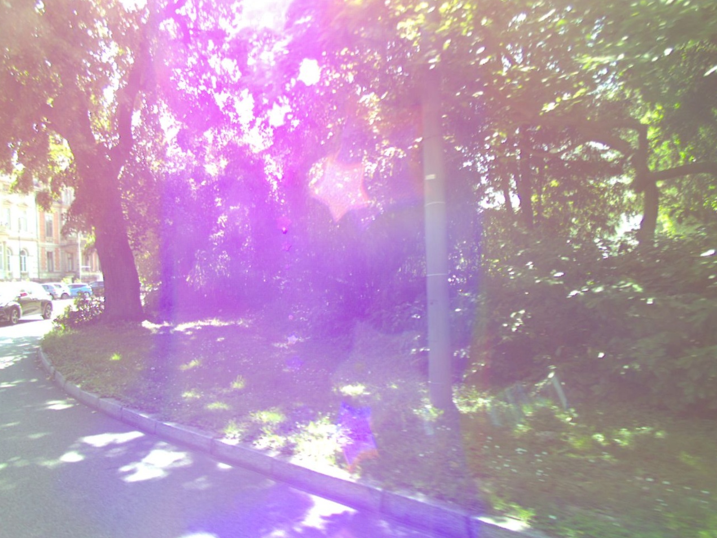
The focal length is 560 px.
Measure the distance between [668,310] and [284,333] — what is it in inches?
312

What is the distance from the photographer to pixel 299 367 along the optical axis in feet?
26.7

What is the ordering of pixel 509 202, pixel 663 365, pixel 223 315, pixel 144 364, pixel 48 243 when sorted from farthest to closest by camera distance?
1. pixel 48 243
2. pixel 223 315
3. pixel 509 202
4. pixel 144 364
5. pixel 663 365

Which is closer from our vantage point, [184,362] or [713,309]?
[713,309]

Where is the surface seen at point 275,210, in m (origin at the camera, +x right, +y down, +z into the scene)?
(-2.07, -1.41, 13.77)

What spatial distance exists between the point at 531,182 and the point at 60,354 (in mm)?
10397

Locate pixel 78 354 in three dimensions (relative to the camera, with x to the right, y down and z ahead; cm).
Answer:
(-498, 148, 941)

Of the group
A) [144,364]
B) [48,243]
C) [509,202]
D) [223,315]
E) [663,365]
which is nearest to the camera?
[663,365]

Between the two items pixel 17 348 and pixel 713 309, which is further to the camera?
pixel 17 348

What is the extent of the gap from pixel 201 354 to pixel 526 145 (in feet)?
20.5

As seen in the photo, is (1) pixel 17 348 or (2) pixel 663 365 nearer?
(2) pixel 663 365

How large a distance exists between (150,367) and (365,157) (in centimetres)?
432

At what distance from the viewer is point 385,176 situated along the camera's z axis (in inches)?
370

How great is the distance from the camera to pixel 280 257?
14079mm

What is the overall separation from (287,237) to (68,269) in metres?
61.4

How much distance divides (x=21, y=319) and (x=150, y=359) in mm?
12992

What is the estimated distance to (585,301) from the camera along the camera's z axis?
6579 mm

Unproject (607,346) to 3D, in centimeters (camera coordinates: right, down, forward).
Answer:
(255, 79, 624)

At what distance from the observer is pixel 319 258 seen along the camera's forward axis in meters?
13.1

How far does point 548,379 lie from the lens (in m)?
6.35

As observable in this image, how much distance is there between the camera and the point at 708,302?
5700mm

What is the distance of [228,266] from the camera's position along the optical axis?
1446 centimetres

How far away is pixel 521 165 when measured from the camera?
1064 cm
